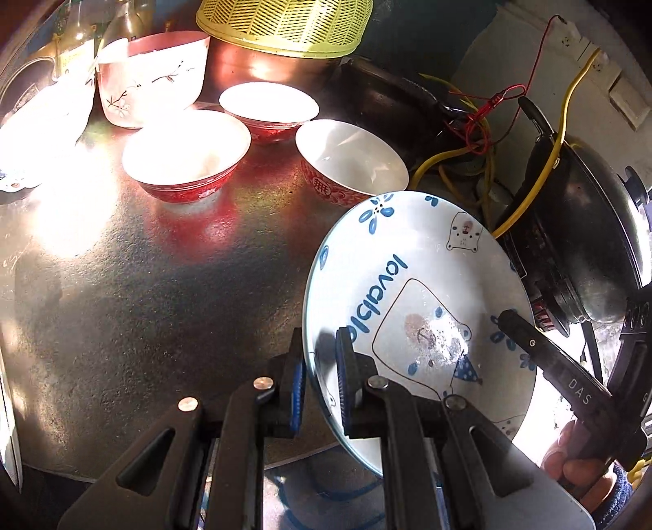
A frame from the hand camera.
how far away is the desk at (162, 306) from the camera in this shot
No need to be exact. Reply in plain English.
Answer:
The desk at (162, 306) sits about 147mm away.
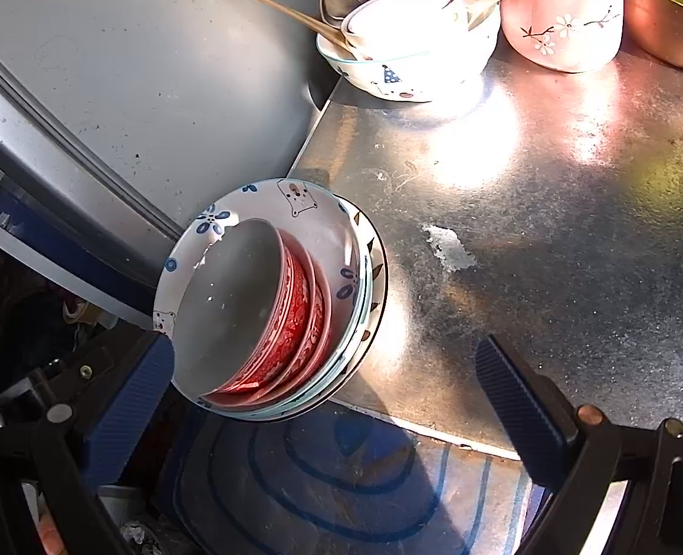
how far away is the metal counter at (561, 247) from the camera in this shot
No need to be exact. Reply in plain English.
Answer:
The metal counter at (561, 247) sits about 229mm away.
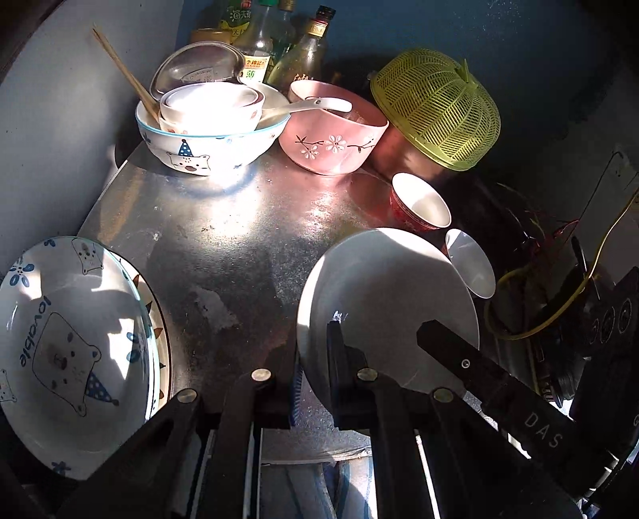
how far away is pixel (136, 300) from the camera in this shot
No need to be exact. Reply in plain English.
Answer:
Pixel (136, 300) sits about 129mm away.
